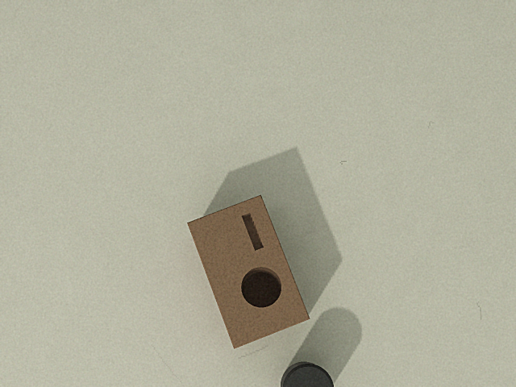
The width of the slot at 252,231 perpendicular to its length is 0.5cm.
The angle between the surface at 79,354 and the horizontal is 0°.
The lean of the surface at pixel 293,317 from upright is 90°.
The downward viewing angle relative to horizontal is 79°.
